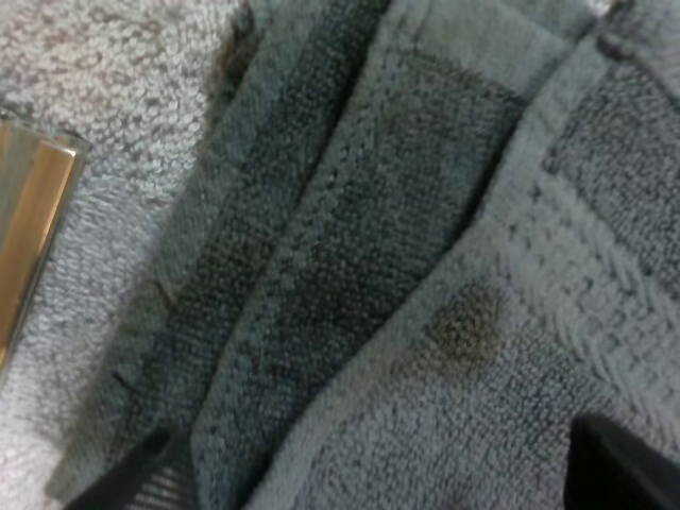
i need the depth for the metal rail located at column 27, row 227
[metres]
Around 0.129 m

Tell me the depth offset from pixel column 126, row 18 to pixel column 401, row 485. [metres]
Around 0.023 m

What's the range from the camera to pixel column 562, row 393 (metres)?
Around 0.154 m

